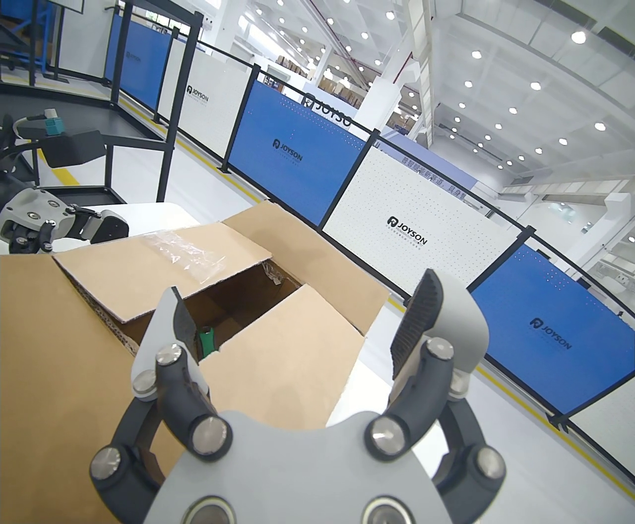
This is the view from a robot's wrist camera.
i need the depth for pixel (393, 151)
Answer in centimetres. Approximately 229.3 centimetres
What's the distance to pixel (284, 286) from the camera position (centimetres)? Approximately 38.9 centimetres
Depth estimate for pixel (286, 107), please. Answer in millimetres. Approximately 2400 millimetres
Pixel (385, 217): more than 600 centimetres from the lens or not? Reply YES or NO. NO
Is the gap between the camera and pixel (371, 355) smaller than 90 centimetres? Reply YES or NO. NO
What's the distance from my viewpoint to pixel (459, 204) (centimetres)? Approximately 200.4 centimetres
